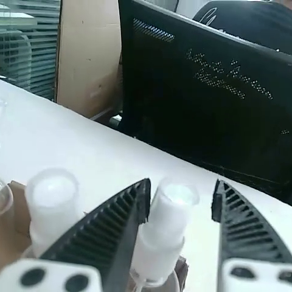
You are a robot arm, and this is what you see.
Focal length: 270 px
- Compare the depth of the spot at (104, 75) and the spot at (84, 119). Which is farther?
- The spot at (104, 75)
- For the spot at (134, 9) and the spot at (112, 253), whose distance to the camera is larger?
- The spot at (134, 9)
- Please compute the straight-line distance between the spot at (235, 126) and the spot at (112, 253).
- 48 centimeters
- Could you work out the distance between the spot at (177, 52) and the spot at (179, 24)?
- 5 centimeters
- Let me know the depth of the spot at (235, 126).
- 53 centimeters
